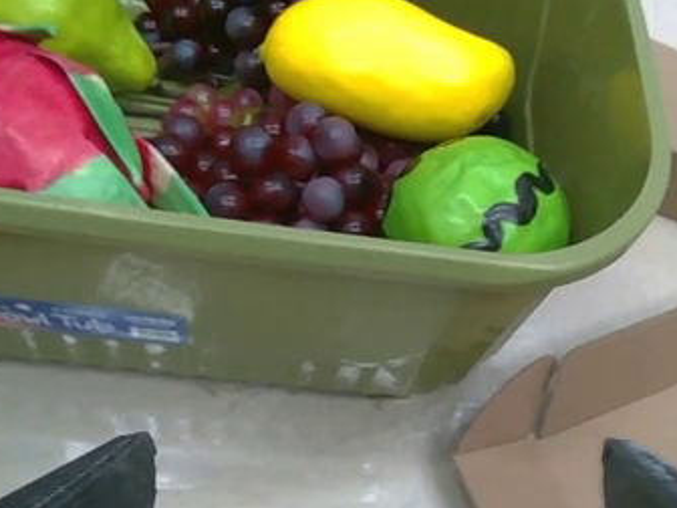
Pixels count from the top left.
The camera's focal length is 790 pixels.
Cropping in from just one edge, from which edge, bottom or top, would the green ball survive longer than the yellow mango?
(a) bottom
(b) top
Answer: b
If the green ball were moved to the other side of the yellow mango, which way would it travel in the picture, left or right?
(a) left
(b) right
Answer: a
Facing the camera, which way do I nudge the green ball so it gets nearer the yellow mango, my left or right?
(a) left
(b) right
Answer: b
Calling sorted(objects, key=lambda o: o.y) on pixel coordinates with y pointing down, which is last, the green ball or the yellow mango?
(a) the green ball
(b) the yellow mango
Answer: a
